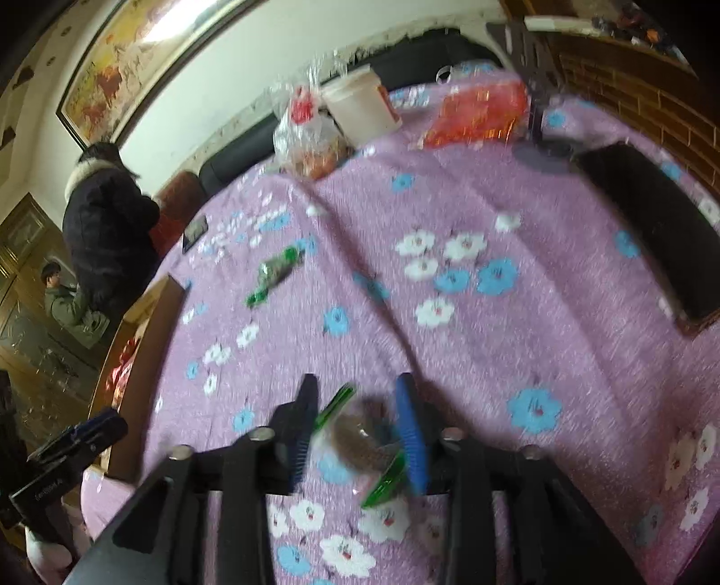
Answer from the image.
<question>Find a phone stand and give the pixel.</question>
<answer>(538, 113)</answer>
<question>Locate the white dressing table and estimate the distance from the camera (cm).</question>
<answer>The camera can't see the white dressing table from here.</answer>
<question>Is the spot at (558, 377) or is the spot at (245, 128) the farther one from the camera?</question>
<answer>For the spot at (558, 377) versus the spot at (245, 128), the deeper object is the spot at (245, 128).</answer>
